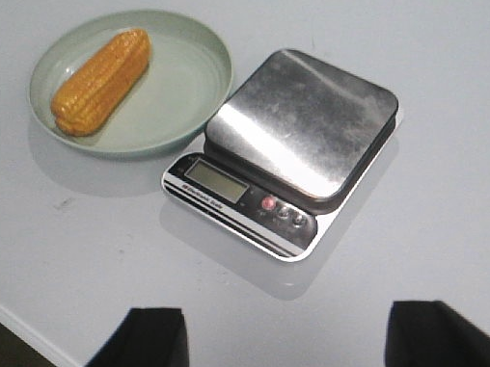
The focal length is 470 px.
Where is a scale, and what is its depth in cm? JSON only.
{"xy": [277, 161], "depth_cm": 39.5}
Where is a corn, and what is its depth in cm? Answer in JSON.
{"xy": [89, 96], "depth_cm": 42.9}
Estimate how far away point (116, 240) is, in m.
0.393
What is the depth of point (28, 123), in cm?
46.5
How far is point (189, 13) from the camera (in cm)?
56.3
